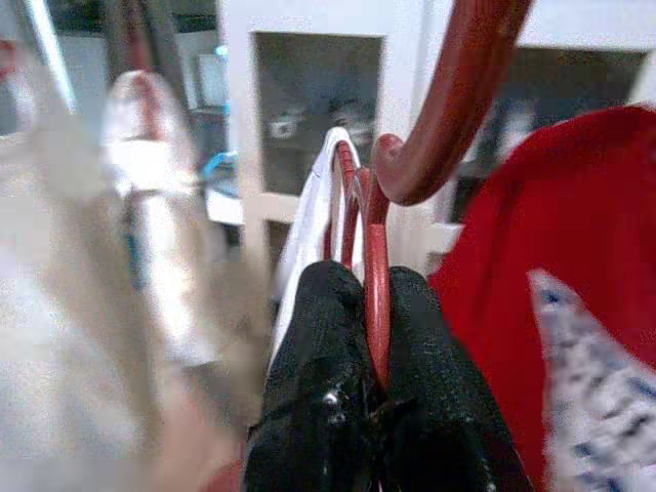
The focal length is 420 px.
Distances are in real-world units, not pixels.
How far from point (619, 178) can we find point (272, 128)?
2.418 ft

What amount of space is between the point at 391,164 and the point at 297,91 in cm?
84.9

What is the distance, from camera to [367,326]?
71mm

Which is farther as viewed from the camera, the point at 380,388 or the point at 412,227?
the point at 412,227

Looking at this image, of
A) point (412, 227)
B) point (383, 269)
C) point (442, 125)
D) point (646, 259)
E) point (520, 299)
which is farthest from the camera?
point (412, 227)

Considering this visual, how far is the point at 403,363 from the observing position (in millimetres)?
64

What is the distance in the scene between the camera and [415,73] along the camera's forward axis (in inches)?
27.13

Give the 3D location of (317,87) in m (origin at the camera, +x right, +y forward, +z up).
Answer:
(-0.021, 0.838, 0.311)

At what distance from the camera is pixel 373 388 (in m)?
0.06

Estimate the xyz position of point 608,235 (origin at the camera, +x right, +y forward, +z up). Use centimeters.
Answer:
(18.7, 27.5, 0.4)

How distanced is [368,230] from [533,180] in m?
0.28

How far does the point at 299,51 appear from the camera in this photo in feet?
2.59

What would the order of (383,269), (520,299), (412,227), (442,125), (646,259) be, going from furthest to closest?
1. (412,227)
2. (520,299)
3. (646,259)
4. (383,269)
5. (442,125)

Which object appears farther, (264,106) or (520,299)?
(264,106)

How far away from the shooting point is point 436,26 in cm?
63.8

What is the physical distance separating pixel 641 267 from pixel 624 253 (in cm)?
1.2

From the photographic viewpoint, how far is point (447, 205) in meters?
0.82

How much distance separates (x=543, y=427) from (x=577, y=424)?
37 millimetres

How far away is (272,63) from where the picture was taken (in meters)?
0.82

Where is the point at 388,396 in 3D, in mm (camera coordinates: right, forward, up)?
(9, 62, -23)

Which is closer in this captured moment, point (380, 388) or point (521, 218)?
point (380, 388)

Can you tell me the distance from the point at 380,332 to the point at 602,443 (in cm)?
32.5

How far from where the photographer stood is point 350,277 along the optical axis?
0.08 m
